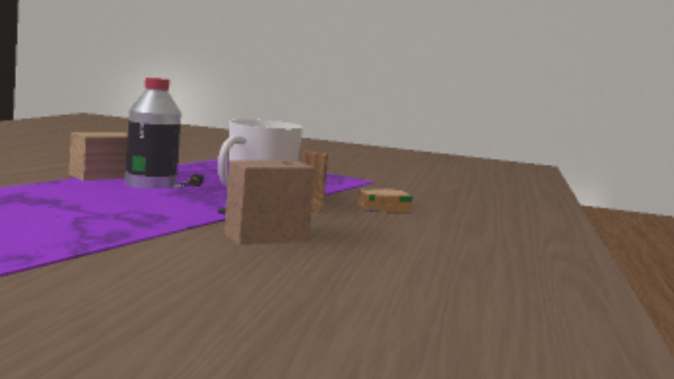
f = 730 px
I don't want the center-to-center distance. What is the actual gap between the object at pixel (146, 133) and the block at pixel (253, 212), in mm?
Approx. 211 millimeters.
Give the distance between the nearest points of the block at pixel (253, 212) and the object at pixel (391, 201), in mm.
Approx. 153 millimeters.
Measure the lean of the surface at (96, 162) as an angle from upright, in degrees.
Approx. 0 deg.
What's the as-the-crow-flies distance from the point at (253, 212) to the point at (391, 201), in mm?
Approx. 250 millimeters.
